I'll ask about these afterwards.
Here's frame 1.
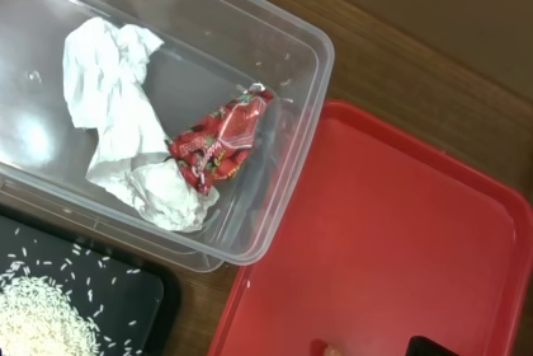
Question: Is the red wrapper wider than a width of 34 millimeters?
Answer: yes

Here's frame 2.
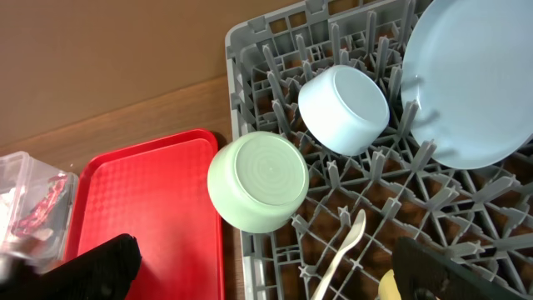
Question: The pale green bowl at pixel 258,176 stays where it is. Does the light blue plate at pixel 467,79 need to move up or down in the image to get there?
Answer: down

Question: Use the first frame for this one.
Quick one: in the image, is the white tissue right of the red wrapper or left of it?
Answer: left

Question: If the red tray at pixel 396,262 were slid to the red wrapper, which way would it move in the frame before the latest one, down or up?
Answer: up

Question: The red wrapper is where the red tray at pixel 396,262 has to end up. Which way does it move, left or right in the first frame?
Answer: left

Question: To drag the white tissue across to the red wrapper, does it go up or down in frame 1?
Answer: down

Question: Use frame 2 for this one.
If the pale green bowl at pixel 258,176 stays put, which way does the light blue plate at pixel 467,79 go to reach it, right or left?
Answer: left

